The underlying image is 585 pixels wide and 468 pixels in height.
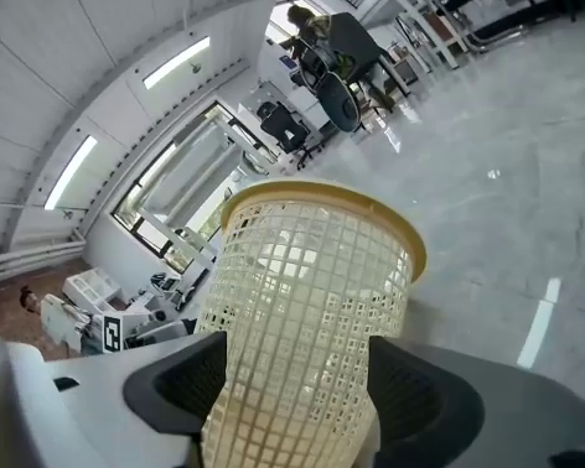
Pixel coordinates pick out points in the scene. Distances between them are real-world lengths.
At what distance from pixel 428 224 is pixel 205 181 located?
3.880ft

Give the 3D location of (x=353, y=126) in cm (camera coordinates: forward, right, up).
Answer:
(123.1, 44.1, 78.4)

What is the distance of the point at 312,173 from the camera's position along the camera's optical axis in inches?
73.72

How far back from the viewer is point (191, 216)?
126.3 cm

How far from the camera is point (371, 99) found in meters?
1.34

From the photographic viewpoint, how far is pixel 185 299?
124.88 inches

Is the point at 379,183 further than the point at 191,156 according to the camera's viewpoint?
No

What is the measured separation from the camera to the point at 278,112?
273.1 centimetres

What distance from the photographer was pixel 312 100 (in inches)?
150.24

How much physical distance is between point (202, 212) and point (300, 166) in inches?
95.07

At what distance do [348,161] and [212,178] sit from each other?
889 mm

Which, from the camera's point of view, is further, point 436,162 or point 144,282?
point 144,282

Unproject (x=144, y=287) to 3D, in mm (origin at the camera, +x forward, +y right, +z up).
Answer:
(3401, -3289, -1148)

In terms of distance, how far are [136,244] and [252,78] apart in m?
4.79

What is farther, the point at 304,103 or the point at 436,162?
the point at 304,103

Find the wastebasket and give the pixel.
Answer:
(305, 347)

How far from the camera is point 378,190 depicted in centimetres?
56.3

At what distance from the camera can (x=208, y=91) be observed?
138.07 inches
